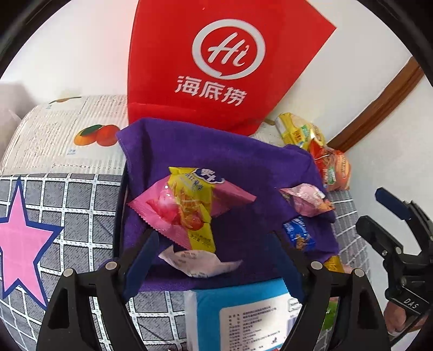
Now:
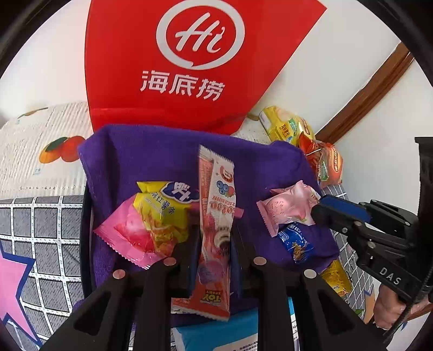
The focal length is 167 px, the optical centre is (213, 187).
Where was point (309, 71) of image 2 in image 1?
[323, 81]
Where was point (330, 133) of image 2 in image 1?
[342, 142]
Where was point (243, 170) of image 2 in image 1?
[257, 167]
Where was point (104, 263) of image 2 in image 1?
[136, 230]
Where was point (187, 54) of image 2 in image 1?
[216, 65]
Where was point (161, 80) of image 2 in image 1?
[194, 85]
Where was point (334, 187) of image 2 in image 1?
[340, 192]
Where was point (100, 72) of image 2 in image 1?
[142, 72]
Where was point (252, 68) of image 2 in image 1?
[270, 80]
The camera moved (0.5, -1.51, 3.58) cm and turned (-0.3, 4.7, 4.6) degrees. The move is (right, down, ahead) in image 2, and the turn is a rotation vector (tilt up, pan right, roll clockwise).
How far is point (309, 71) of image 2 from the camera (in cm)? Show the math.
Same point in image 1: (323, 81)
Lens distortion: too large to triangulate
Depth ≈ 27.2 cm
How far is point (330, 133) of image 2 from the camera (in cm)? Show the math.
Same point in image 1: (342, 142)
Lens distortion: too large to triangulate
Depth ≈ 49.9 cm
